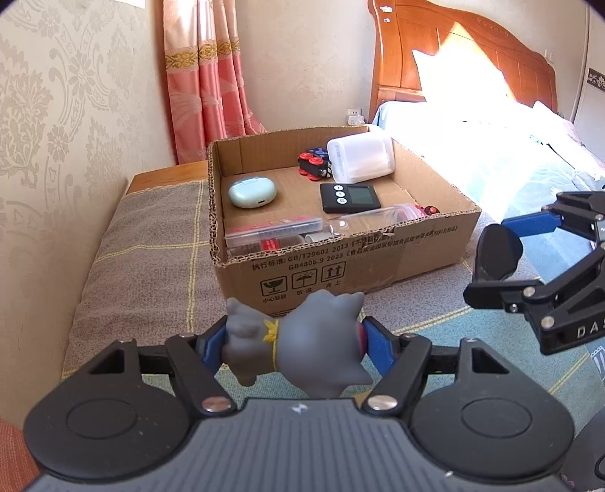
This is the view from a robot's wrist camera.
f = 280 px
Tell me if the mint earbud case at pixel (251, 193) is nearer to the camera than 59 cm.
[a] No
[b] Yes
Answer: [b]
Would you say pixel (431, 257) or the wooden headboard at pixel (433, 31) is farther from the camera?
[a] pixel (431, 257)
[b] the wooden headboard at pixel (433, 31)
Answer: [b]
Which of these is closer to the viewer: the white container at pixel (359, 159) or the cardboard box at pixel (359, 260)?
[a] the cardboard box
[b] the white container
Answer: [a]
I'd like to know the distance between the black timer at pixel (349, 197) and the mint earbud case at pixel (251, 193).
[a] 17 cm
[b] 8 cm
[c] 12 cm
[d] 25 cm
Answer: [c]
Pixel (322, 165) further away than pixel (449, 310)?
[a] No
[b] Yes
Answer: [b]
I wonder if pixel (336, 348) is further away from the camera than the black timer at pixel (349, 197).
[a] No
[b] Yes
Answer: [a]
